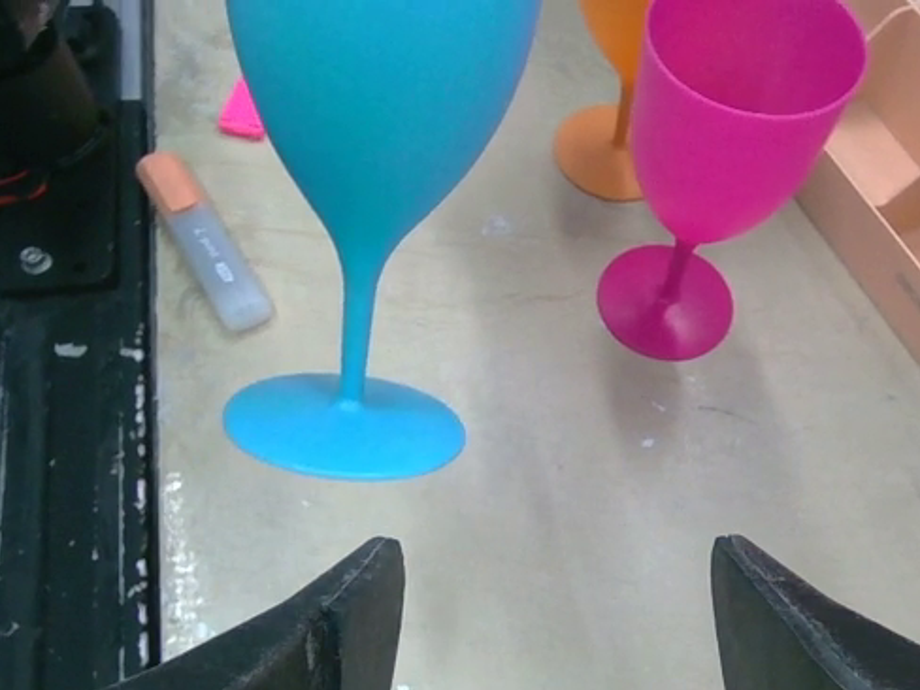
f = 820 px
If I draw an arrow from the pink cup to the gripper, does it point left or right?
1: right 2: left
2: left

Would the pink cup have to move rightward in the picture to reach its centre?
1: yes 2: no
2: no

